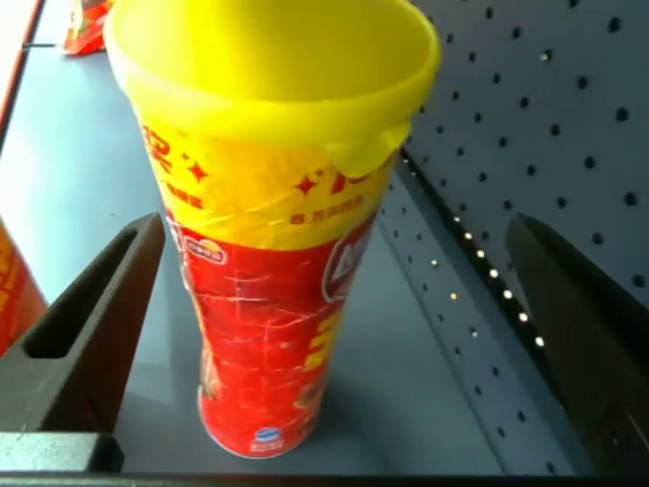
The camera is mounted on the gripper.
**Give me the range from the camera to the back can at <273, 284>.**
About 0.114 meters.

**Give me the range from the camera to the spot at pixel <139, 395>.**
About 0.243 meters.

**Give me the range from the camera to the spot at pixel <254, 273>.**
About 0.110 meters.

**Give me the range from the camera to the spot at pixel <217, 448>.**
About 0.233 meters.

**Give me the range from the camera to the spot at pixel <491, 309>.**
About 0.259 meters.

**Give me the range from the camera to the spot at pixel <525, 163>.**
About 0.239 meters.

